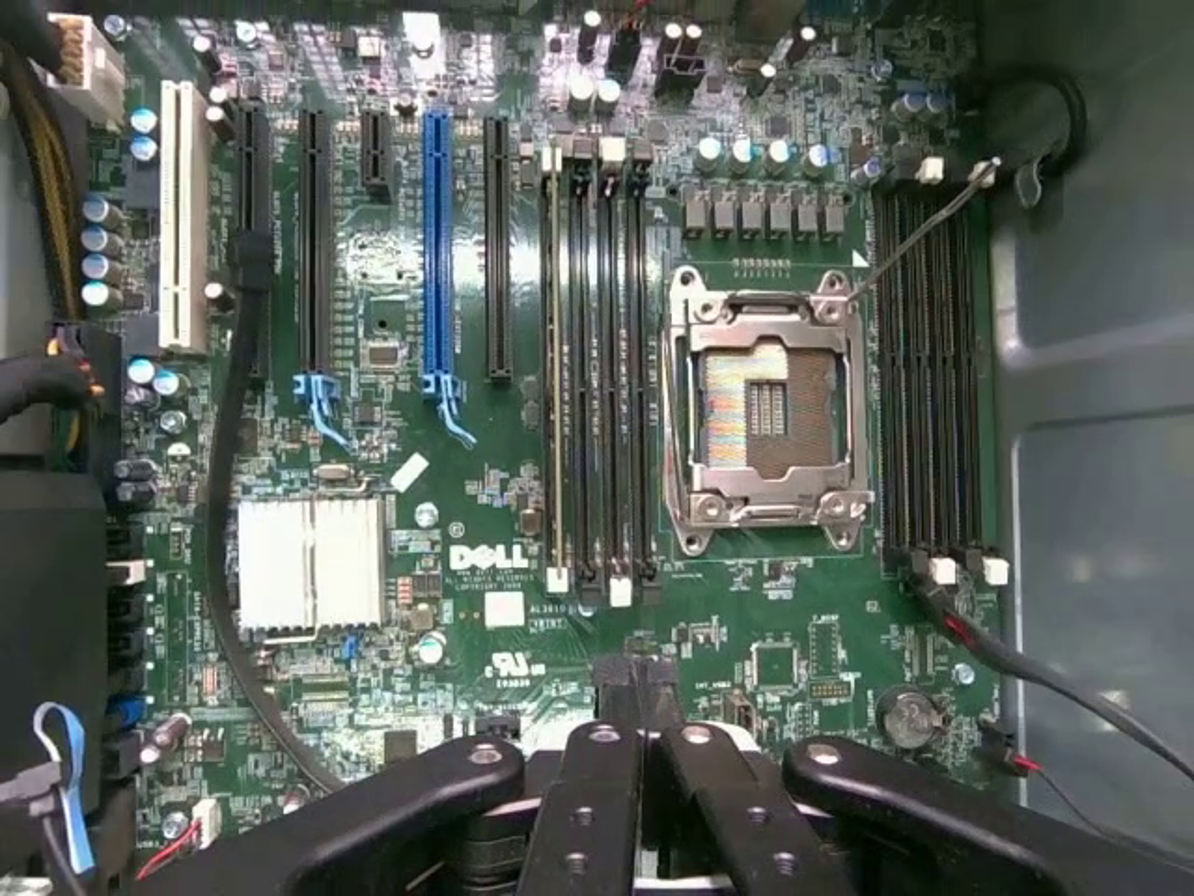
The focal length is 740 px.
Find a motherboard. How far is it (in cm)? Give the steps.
Location: (583, 406)
Edges: (125, 432), (990, 385)
Apparent span = √((990 − 125)² + (432 − 385)²) = 866 px
Real span ≈ 30.8 cm
Depth = focal length × real span / apparent span = 740 × 30.8 / 866 = 26.3 cm
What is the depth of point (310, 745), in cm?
24.3
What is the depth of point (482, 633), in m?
0.25
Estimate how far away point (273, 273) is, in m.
0.25
